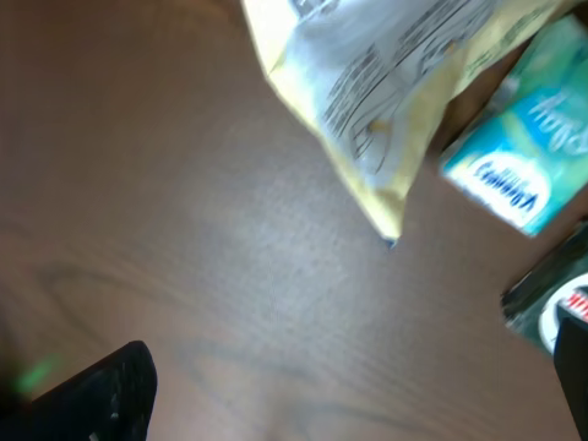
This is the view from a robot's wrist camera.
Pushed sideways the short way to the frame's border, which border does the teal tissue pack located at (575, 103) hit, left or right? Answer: right
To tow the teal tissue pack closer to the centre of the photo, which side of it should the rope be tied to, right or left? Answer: left
